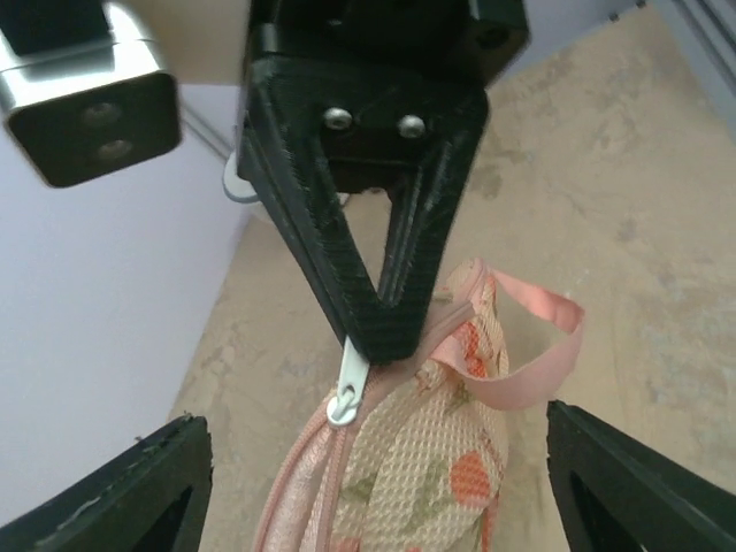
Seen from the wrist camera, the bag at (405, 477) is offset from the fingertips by 9 millimeters right.
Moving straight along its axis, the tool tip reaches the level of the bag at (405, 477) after 19 millimeters.
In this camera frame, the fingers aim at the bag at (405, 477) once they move down.
